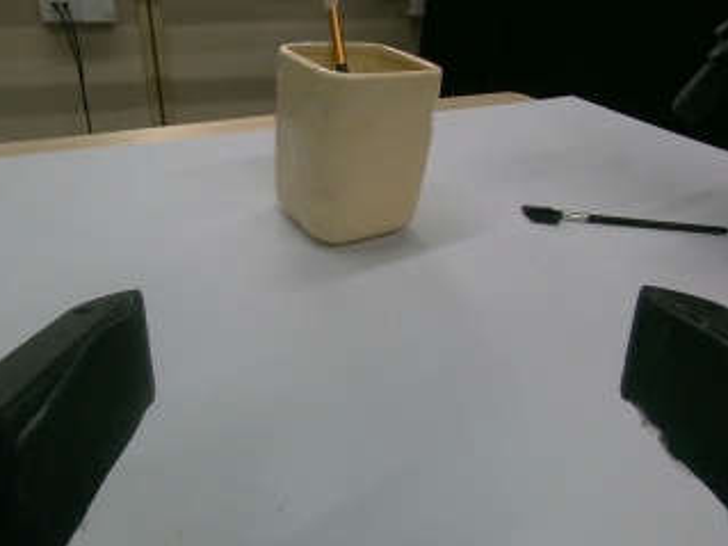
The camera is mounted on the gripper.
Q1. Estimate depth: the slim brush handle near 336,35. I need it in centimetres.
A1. About 31.8 cm.

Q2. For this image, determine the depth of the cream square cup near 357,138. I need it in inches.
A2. Estimated at 10.9 in.

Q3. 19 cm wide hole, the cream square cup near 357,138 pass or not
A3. Yes

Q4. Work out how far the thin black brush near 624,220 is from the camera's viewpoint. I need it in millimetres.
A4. It's 384 mm away.

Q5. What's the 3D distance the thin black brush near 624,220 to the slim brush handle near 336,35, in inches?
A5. The distance is about 10.2 in.

